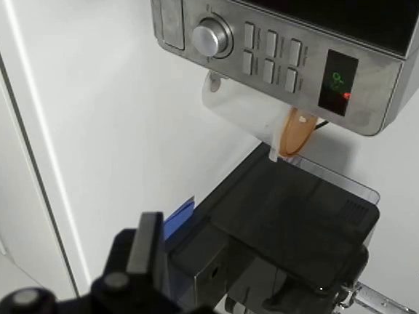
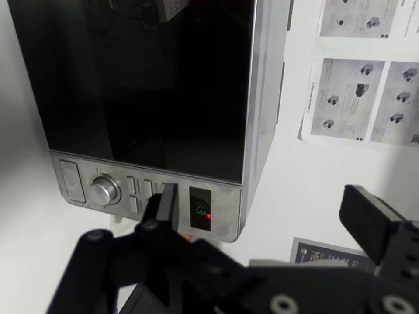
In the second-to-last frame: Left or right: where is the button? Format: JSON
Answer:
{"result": "right"}
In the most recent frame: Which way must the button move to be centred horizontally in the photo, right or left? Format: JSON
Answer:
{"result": "right"}
